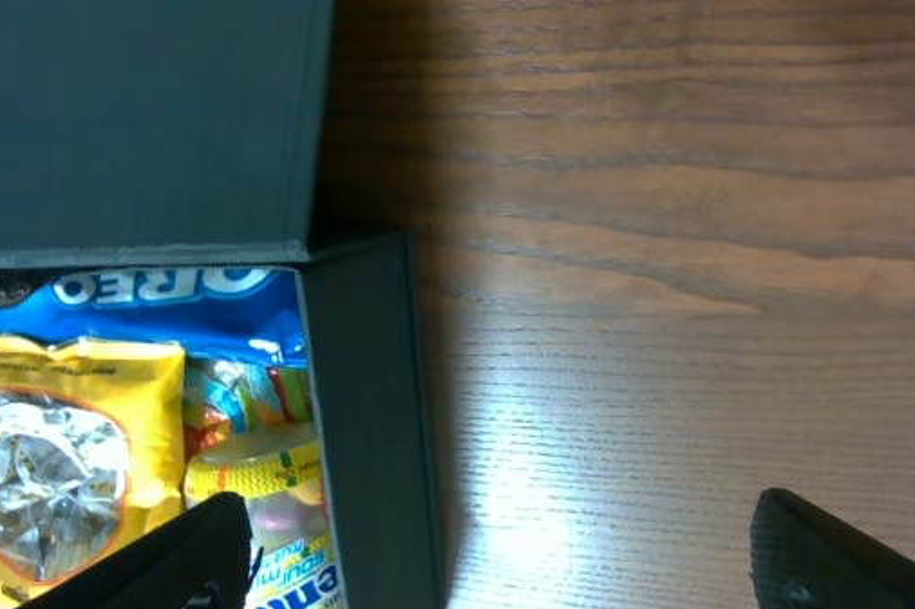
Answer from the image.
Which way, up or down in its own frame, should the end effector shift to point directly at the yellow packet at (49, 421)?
down
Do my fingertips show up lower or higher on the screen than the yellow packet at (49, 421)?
lower
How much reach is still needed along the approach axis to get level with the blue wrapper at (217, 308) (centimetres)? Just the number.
11.4
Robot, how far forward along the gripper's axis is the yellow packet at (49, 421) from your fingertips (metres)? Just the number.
0.107
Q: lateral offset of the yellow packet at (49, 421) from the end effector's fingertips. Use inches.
6.5 to the left
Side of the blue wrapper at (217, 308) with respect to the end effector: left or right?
left
